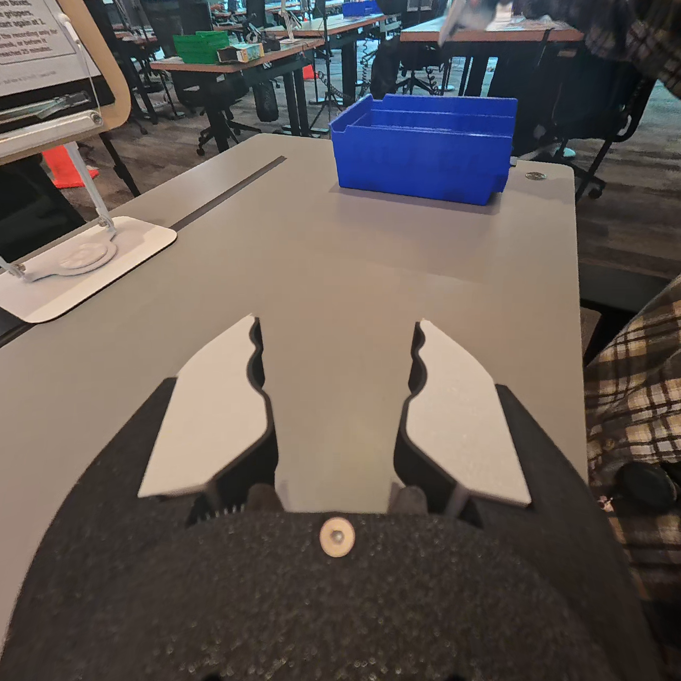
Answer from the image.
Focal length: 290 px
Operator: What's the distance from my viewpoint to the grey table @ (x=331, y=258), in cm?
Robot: 40.6 centimetres
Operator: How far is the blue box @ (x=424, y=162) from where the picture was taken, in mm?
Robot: 459 millimetres
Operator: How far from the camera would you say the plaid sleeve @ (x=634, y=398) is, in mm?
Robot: 269 millimetres
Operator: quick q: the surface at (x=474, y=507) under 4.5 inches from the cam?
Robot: Yes
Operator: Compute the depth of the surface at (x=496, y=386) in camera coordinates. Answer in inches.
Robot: 3.5 inches
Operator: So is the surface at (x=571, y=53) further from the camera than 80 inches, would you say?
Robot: No
